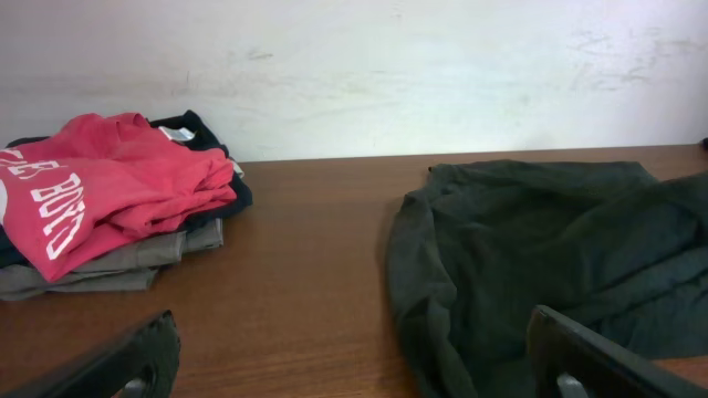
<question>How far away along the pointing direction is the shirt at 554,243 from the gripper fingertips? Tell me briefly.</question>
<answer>About 28.0cm, forward only.</answer>
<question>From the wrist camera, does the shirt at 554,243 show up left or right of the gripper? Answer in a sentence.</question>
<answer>I'm going with right.</answer>
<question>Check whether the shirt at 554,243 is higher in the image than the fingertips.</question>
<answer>Yes.</answer>
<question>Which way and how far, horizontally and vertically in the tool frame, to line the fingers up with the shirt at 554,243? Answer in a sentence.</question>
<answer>The gripper should go 23.1cm right and 15.6cm down.</answer>
